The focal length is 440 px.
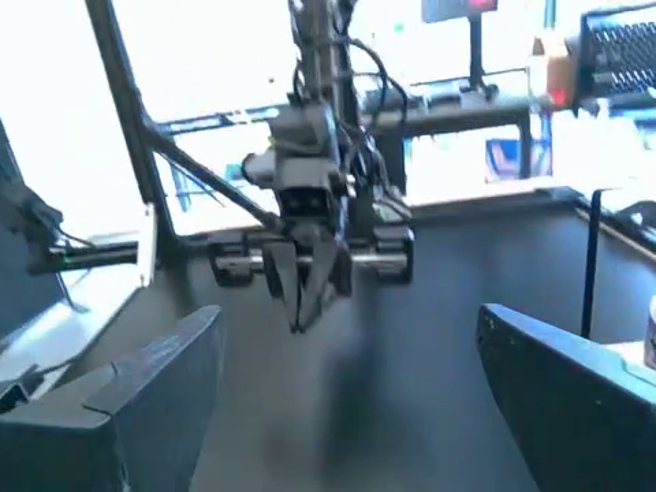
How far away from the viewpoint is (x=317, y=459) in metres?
0.357

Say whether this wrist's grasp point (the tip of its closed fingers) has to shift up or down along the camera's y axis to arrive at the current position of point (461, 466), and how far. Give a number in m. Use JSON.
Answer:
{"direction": "down", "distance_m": 0.147}

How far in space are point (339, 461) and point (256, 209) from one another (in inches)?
20.29

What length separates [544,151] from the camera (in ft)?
9.566

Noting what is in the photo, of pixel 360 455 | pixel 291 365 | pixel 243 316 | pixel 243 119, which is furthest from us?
pixel 243 119

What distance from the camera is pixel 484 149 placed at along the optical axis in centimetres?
314.4

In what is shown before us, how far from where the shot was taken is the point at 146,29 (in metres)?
3.050

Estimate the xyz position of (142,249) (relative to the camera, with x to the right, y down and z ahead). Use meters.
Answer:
(-0.317, 0.006, 0.748)

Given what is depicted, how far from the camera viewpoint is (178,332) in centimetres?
8.6

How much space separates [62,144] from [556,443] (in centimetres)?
316.2

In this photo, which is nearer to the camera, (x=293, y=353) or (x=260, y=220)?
(x=293, y=353)

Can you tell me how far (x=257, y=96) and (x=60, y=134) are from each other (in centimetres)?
132.9

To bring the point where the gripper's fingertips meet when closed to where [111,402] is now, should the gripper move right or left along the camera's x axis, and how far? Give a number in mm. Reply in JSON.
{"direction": "left", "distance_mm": 37}

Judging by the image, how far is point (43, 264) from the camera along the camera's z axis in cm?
84.2

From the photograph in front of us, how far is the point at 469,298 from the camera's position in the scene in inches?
21.93

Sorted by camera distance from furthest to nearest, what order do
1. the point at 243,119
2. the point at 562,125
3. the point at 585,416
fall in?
1. the point at 243,119
2. the point at 562,125
3. the point at 585,416

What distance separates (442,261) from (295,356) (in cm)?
28.3

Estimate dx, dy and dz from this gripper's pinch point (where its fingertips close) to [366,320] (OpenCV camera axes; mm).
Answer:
(39, 71, 431)

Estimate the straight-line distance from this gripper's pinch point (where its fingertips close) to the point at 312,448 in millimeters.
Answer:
300

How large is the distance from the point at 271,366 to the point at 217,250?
15.4 centimetres

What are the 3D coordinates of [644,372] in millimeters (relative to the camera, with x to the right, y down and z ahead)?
(51, 20, 72)

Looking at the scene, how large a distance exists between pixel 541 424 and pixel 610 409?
0.061 feet

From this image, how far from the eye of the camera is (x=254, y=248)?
0.421 meters

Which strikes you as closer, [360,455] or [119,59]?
[360,455]

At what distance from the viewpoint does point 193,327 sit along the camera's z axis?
8.9cm

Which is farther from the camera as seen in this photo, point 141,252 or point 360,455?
point 141,252

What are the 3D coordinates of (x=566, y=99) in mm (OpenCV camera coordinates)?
(1287, -795, 2427)
